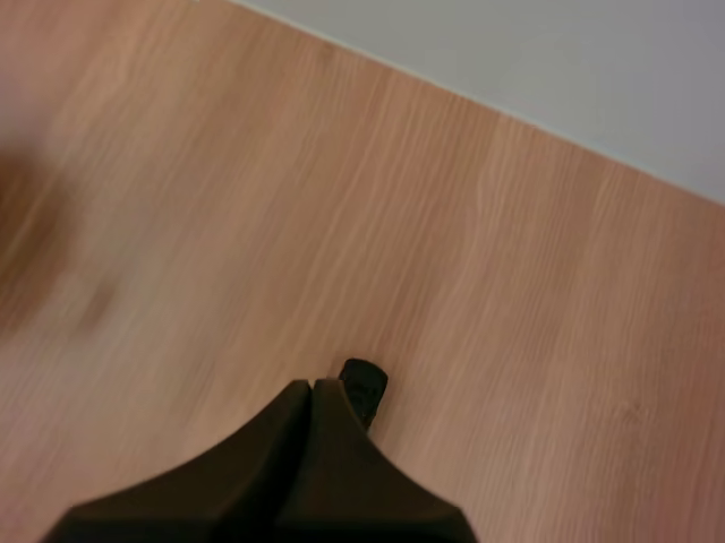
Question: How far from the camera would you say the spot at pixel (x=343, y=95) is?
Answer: ~11.9 in

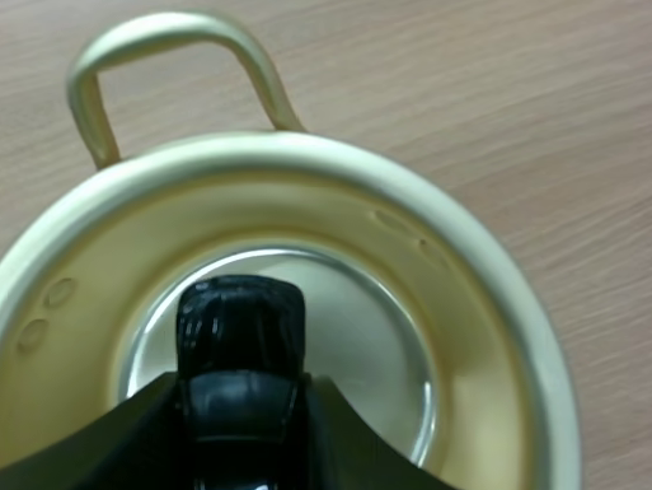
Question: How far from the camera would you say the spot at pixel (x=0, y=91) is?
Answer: ~8.0 in

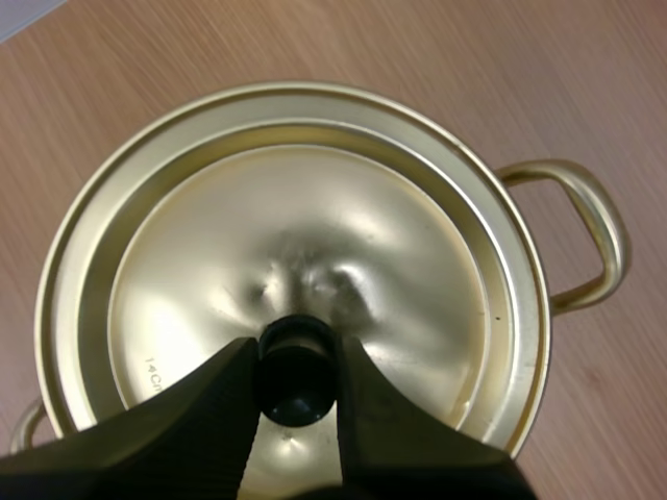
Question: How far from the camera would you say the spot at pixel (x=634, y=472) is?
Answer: ~8.2 in

